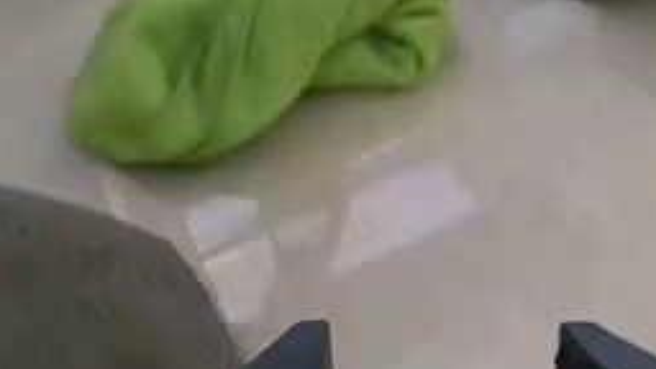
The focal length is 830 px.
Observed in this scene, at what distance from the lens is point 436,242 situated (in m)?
0.289

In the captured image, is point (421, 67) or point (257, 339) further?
point (421, 67)

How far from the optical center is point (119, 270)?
0.873 ft

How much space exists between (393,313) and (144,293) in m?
0.080

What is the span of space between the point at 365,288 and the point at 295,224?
44mm

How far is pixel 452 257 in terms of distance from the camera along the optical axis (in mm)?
282

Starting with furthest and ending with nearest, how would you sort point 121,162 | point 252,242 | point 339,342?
point 121,162 > point 252,242 > point 339,342

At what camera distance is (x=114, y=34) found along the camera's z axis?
0.369m

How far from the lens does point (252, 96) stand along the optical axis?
33.6 cm

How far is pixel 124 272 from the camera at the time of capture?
0.266 m

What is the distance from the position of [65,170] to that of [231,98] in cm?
9.1

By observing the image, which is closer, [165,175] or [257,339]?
[257,339]

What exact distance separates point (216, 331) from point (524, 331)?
0.098 metres

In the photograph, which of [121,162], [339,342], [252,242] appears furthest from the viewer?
[121,162]

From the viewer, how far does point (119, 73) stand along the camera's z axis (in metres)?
0.356

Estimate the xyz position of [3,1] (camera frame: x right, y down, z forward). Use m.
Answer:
(-0.195, -0.110, 0.514)

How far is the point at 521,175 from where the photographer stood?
0.994 feet

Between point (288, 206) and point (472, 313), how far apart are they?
0.090 meters

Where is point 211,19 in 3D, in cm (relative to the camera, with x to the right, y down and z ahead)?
(-4.9, -7.0, 35.7)

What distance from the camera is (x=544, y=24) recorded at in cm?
36.6

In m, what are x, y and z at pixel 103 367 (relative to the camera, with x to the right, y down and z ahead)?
(-0.064, 0.053, 0.241)

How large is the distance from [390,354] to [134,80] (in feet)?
0.547

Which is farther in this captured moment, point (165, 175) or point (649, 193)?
point (165, 175)
